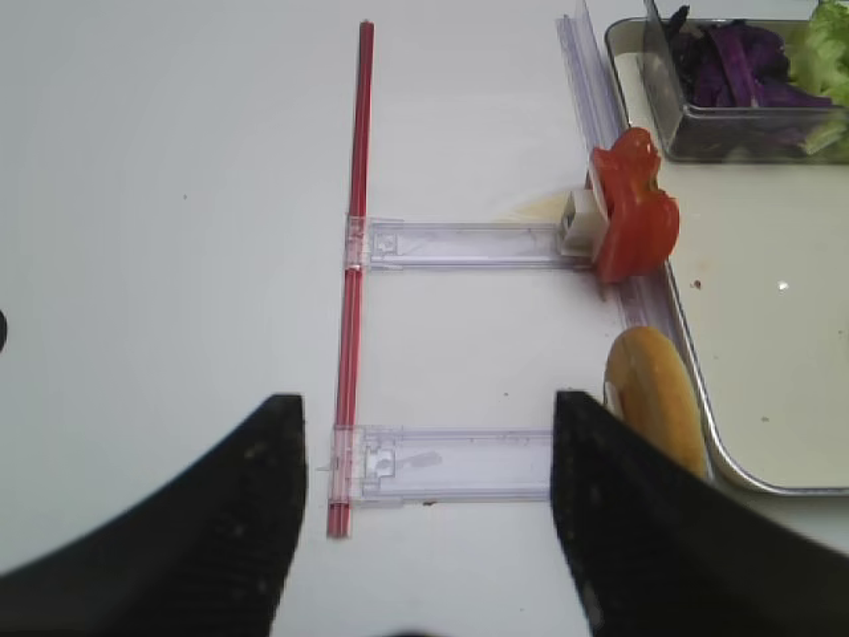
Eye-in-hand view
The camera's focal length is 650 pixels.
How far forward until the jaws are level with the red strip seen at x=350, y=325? 0.240 m
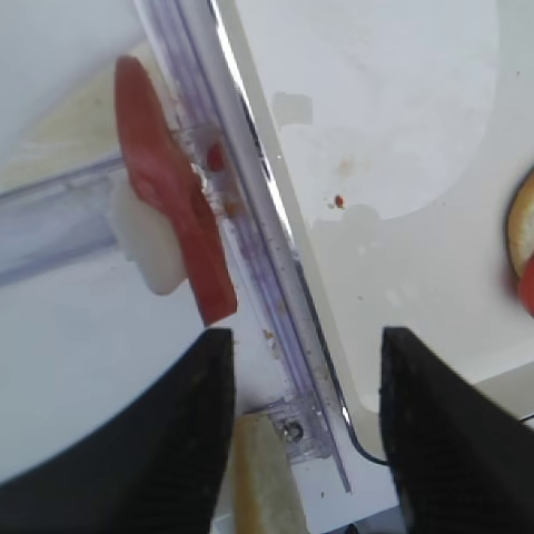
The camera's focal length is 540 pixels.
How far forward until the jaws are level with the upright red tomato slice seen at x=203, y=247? 0.050 m
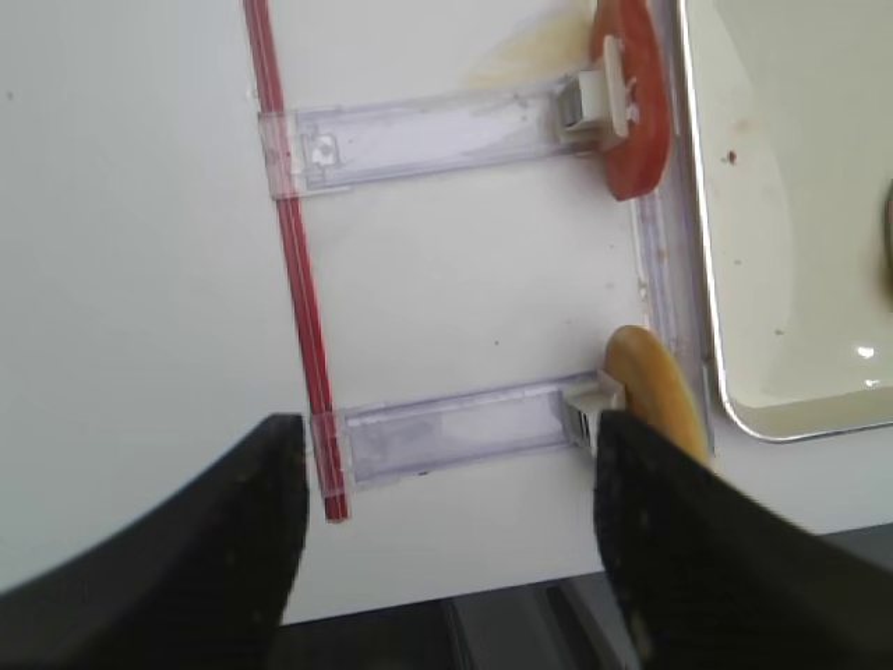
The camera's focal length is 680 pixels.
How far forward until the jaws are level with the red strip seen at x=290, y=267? 0.201 m
